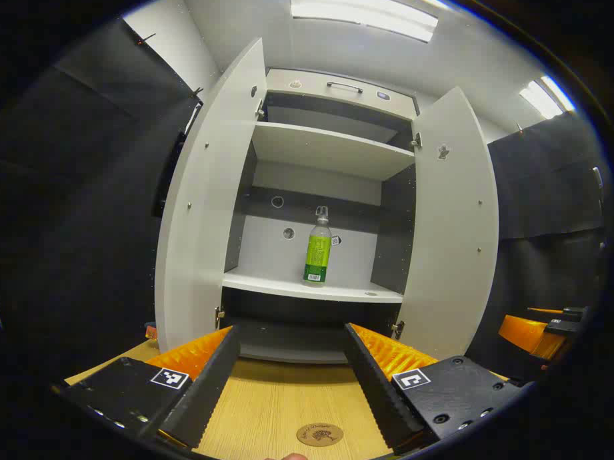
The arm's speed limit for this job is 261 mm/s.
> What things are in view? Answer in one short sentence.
A white cabinet with open doors, a bottle with a green label, a wooden surface, dark curtains and ceiling lights are in view.
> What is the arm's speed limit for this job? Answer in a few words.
261 mm/s
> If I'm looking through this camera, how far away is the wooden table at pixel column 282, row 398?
~36.9 centimeters
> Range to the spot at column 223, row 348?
~10.7 centimeters
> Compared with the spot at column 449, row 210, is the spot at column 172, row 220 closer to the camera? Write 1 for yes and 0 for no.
1
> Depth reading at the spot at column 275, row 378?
~46.8 centimeters
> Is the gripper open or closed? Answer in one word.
Open
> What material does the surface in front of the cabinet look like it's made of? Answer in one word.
Wood
